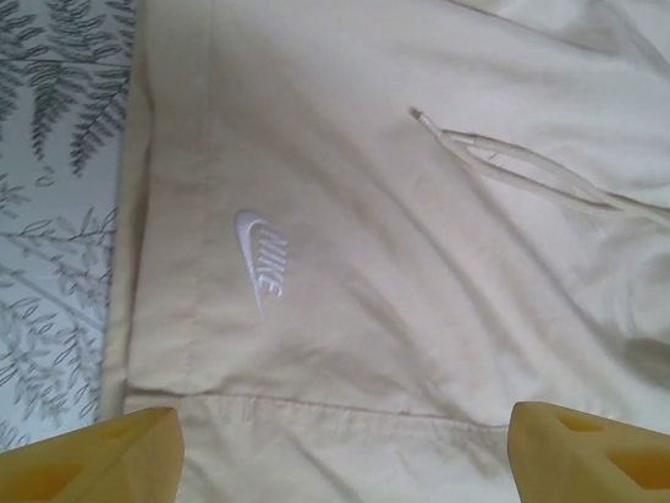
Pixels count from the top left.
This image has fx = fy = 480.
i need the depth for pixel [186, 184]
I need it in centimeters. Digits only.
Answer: 18.2
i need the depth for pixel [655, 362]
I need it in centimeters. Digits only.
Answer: 30.4
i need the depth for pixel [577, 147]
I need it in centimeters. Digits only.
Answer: 27.2
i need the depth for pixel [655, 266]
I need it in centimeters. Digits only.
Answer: 31.3
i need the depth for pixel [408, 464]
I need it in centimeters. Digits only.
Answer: 21.5
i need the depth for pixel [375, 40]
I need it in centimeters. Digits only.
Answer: 22.7
